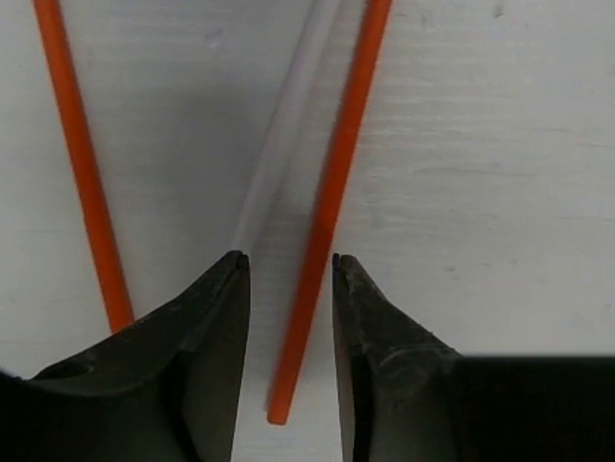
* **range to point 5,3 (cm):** 13.0
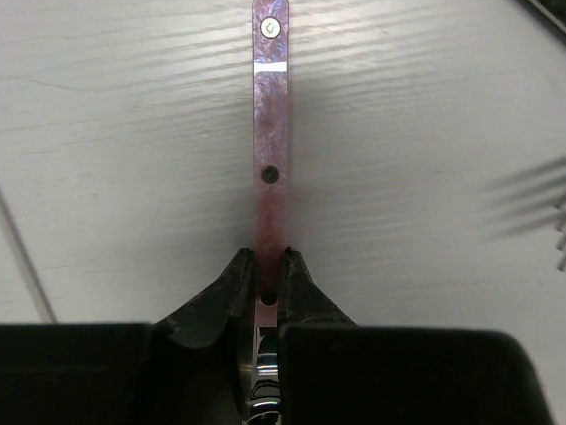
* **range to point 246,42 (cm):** 13.0
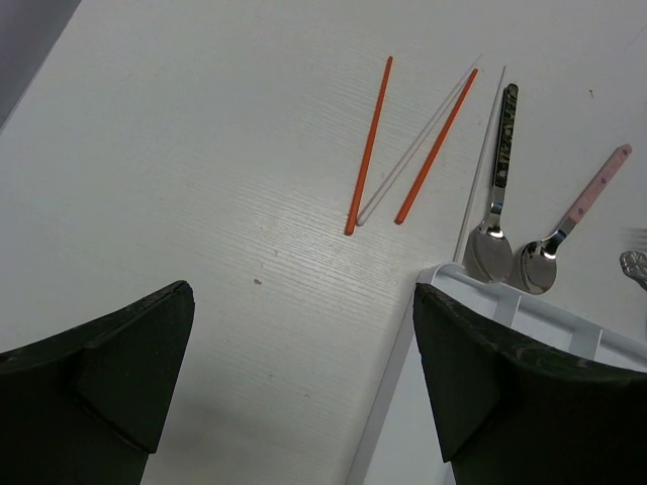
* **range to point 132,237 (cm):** 33.6
